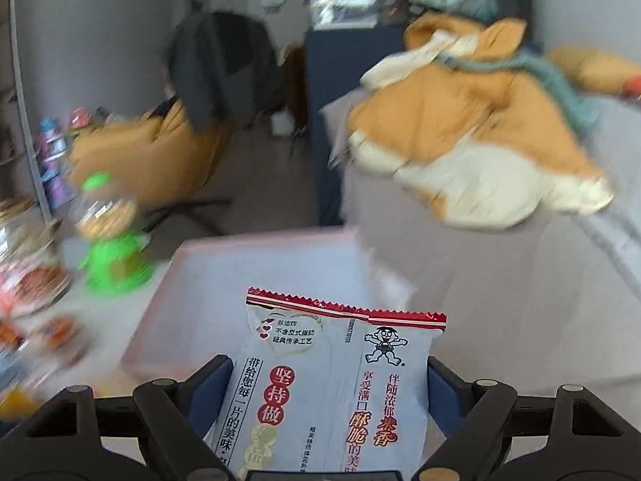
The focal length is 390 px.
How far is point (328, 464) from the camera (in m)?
0.104
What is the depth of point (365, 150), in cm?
102.1
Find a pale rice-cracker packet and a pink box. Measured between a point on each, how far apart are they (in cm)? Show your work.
Pale rice-cracker packet: at (334, 383), depth ≈ 11.9 cm
Pink box: at (192, 304), depth ≈ 40.3 cm
Difference across the image ≈ 14.3 cm
Depth difference = 40.3 − 11.9 = 28.4 cm
Straight-line distance = √(difference across the image² + depth difference²) = √(14.3² + 28.4²) = 31.8 cm
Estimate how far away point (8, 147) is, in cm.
188.9
